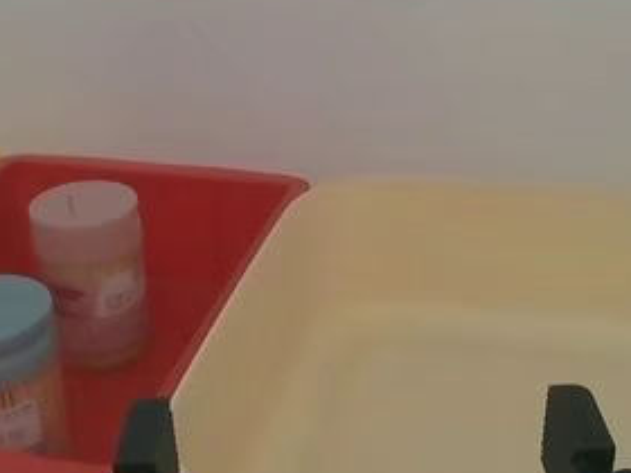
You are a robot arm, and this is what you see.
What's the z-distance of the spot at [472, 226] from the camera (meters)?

0.46 m

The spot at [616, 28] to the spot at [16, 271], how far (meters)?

0.36 m

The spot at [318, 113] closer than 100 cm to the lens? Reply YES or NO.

YES

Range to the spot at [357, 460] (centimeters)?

38 cm

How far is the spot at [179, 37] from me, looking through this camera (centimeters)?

53 cm

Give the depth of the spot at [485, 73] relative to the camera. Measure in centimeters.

50 cm

